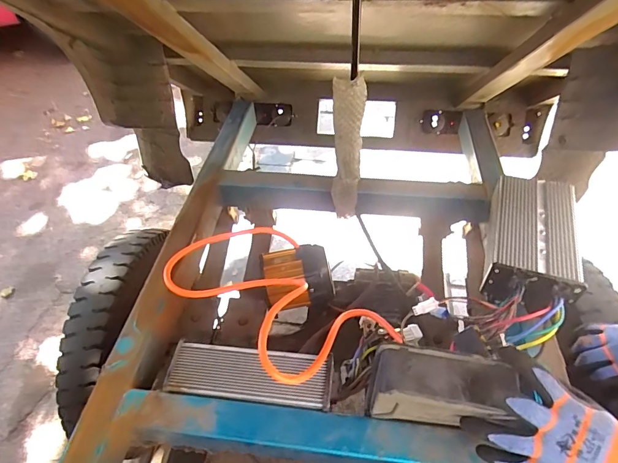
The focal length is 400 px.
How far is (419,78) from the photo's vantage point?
41.28 inches

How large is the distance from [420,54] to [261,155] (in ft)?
3.429

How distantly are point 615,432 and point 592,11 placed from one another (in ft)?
1.544

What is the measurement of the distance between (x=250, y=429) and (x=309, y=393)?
8.8 centimetres

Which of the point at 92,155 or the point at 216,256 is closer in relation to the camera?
the point at 216,256

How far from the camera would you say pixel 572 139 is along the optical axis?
756 millimetres

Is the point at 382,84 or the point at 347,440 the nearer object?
the point at 347,440

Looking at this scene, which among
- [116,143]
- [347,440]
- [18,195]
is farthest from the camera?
[116,143]

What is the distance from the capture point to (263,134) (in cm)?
117.3

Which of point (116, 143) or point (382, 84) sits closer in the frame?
point (382, 84)

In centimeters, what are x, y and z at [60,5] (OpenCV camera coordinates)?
(-39.5, -35.9, 63.3)

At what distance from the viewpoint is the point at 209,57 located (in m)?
0.773

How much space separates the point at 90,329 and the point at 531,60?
2.834ft

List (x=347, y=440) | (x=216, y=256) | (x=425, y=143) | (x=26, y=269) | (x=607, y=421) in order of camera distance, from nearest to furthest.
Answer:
(x=607, y=421) < (x=347, y=440) < (x=216, y=256) < (x=425, y=143) < (x=26, y=269)

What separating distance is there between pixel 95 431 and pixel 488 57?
3.041 feet

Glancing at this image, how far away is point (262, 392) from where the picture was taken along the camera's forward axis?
1.781 feet

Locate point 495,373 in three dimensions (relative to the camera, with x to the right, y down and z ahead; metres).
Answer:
(0.205, 0.156, 0.438)

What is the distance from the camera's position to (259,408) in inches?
20.71

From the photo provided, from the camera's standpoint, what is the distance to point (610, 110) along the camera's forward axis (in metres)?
0.717

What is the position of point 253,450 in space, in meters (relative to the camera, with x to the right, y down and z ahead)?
(-0.071, 0.282, 0.512)

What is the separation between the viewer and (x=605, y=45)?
2.245 ft

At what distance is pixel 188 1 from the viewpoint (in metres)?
0.578

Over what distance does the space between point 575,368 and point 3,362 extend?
138.5 cm
